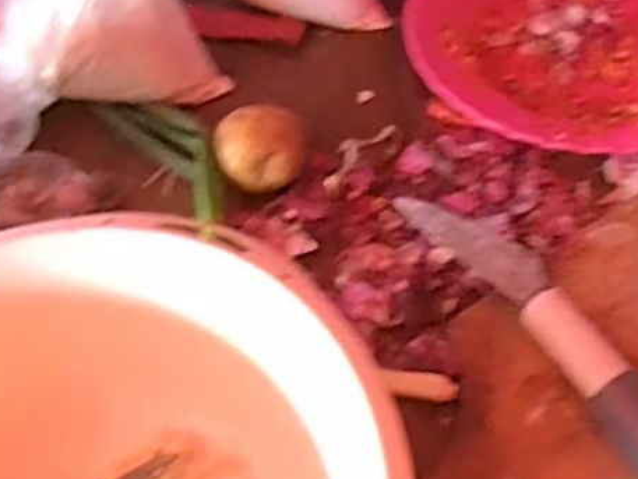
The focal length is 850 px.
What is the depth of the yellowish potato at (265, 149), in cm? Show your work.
Endpoints: (213, 148), (307, 148)
Actual size ≈ 5.1 cm
Size in pixels = 307 - 213 = 94 px
Depth = focal length * actual size / size in pixels = 850 * 5.1 / 94 = 46.1 cm
